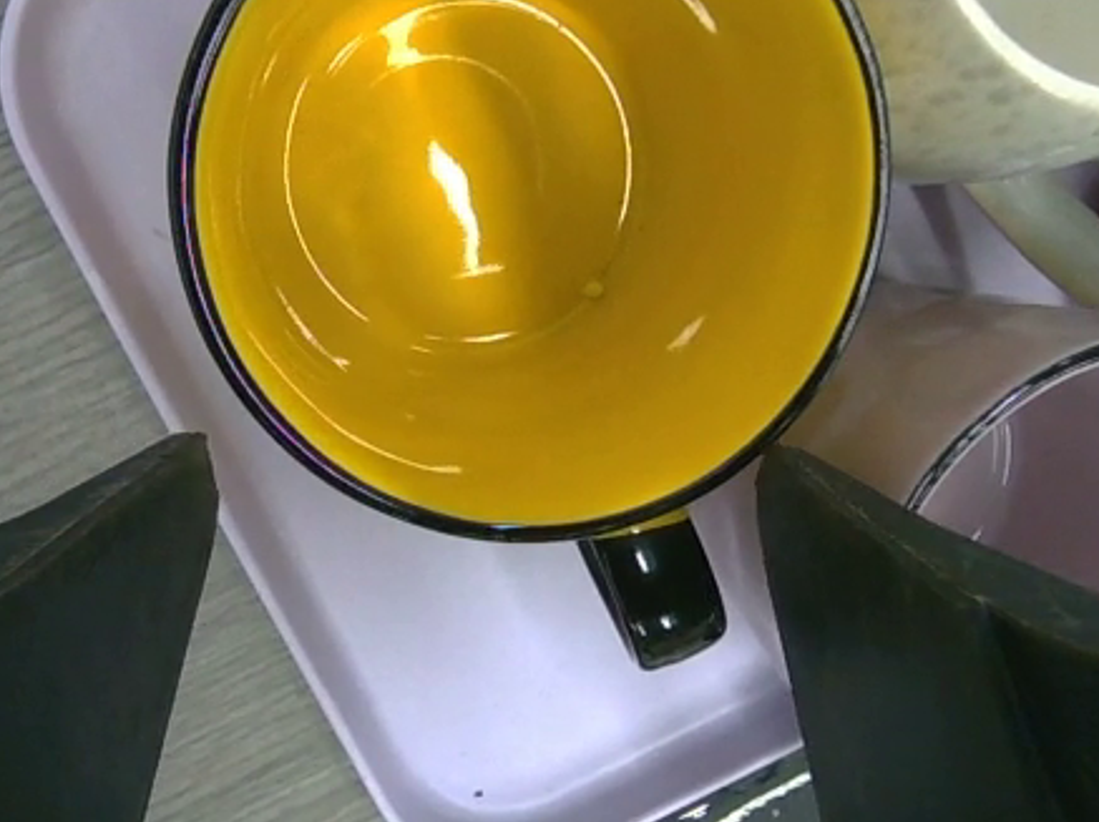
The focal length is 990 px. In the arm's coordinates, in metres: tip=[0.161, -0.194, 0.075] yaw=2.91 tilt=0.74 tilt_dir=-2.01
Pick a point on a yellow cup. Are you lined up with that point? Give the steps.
Yellow cup: at (529, 179)
Going straight down, the gripper lands at: (483, 459)
Error right in the picture ≈ 0.011 m
Error up in the picture ≈ 0.043 m
Picture right, in the arm's axes = (cos(yaw), sin(yaw)) = (cos(2.91), sin(2.91)) = (-0.973, 0.230)
Picture up, in the arm's axes = (-sin(yaw), cos(yaw)) = (-0.230, -0.973)
Move = error right × picture right + error up × picture up = 0.011 × (-0.973, 0.230) + 0.043 × (-0.230, -0.973) = (-0.021, -0.039) m
Goal = tip + move = (0.161, -0.194) + (-0.021, -0.039) = (0.140, -0.233) m
Length of the move = √((-0.021)² + (-0.039)²) = 0.044 m
Lined up (within 0.02 m)? 0.044 ≥ 0.02, so no
